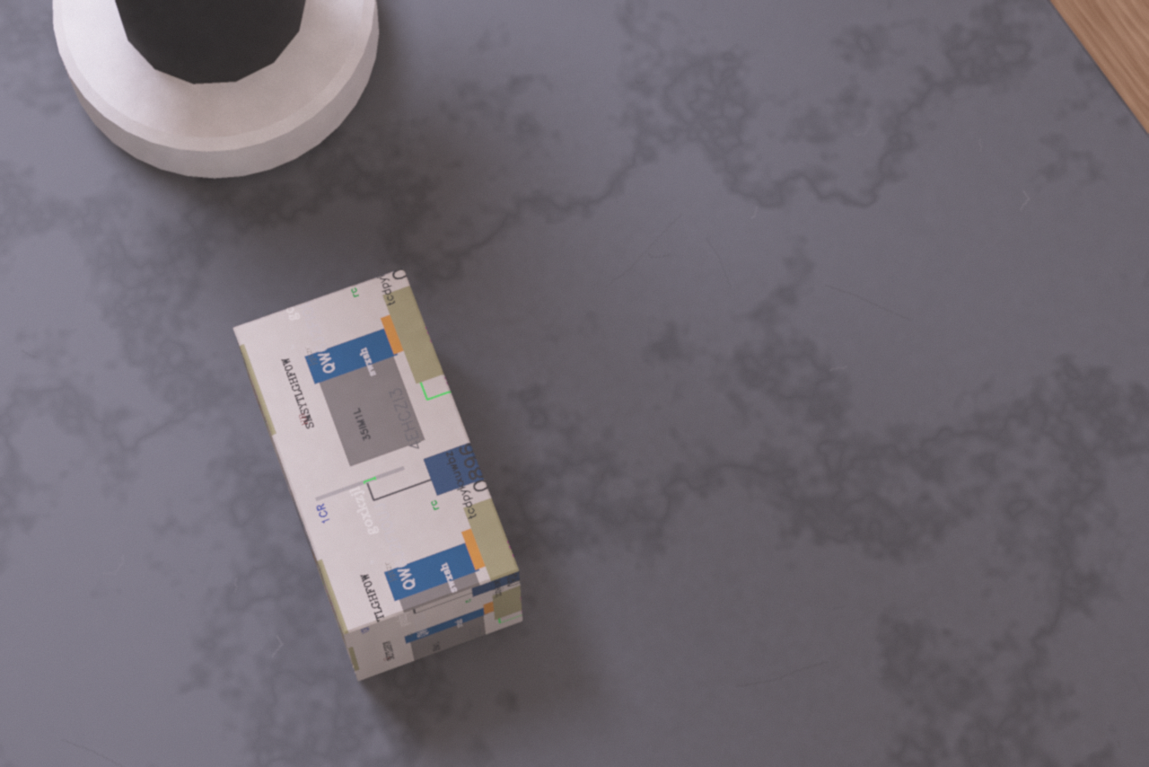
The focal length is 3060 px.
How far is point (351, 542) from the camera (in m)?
1.088
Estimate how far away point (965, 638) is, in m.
1.153
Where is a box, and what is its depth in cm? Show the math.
Location: (381, 473)
Edges: (319, 297), (446, 648)
Size in pixels = sqrt((446 - 319)^2 + (648 - 297)^2) = 373 px
Actual size ≈ 14.0 cm
Depth = focal length * actual size / size in pixels = 3060 * 14.0 / 373 = 114.9 cm
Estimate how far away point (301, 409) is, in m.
1.104
